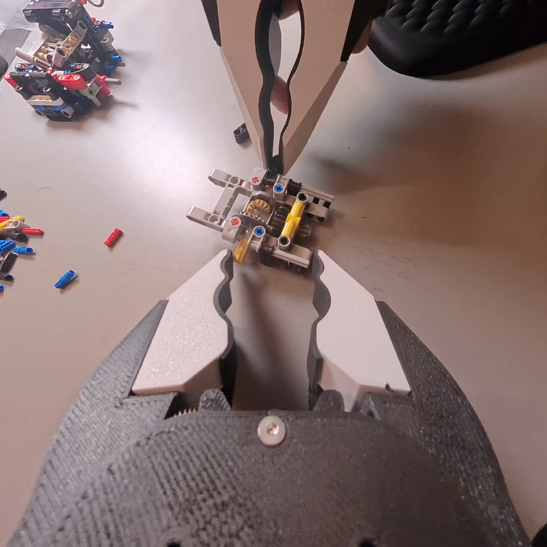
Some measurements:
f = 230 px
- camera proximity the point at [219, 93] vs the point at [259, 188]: The point at [259, 188]
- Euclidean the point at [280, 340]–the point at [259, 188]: 9.9 cm
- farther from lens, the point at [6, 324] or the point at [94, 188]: The point at [94, 188]
